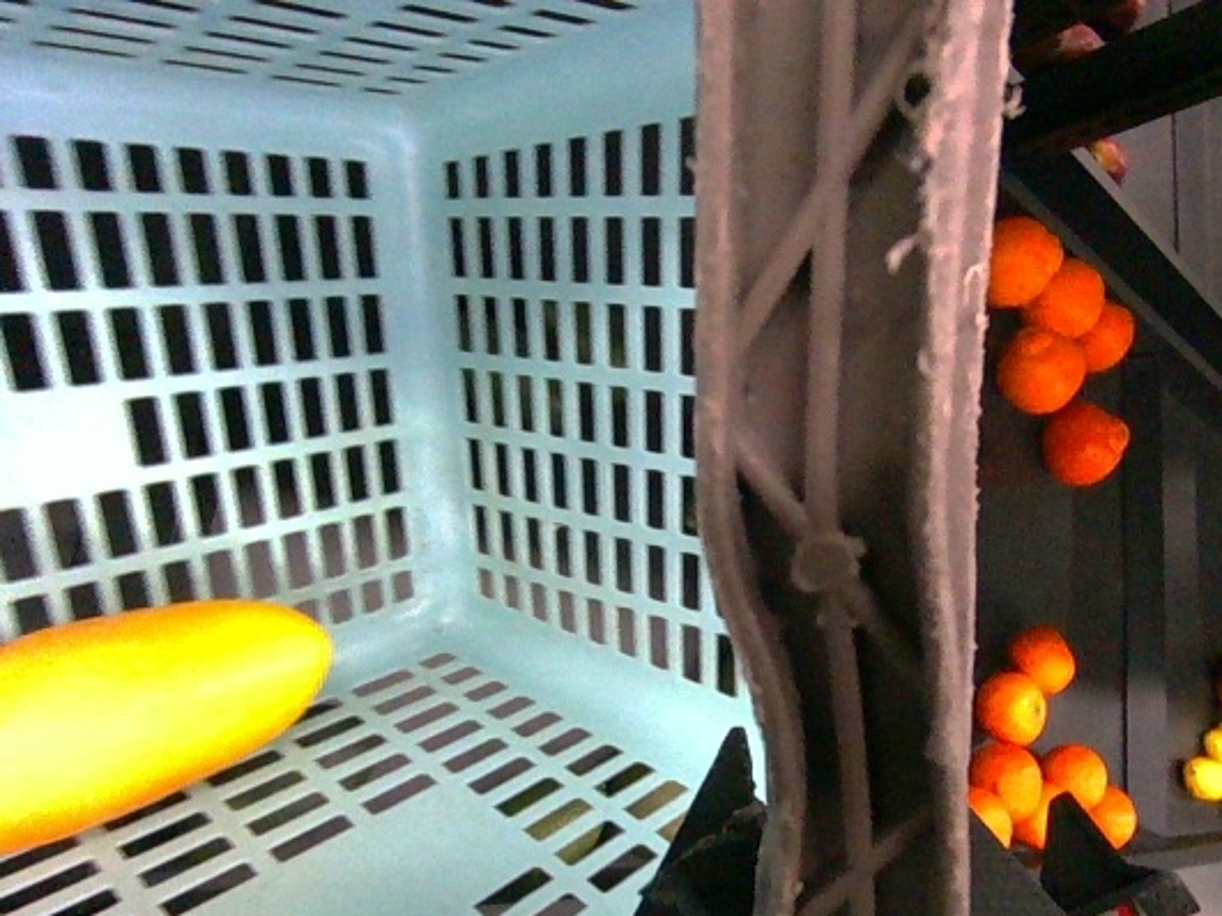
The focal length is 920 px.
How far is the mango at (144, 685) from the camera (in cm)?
26.1
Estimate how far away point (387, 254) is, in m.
0.32
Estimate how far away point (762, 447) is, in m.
0.07
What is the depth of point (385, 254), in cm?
32.2
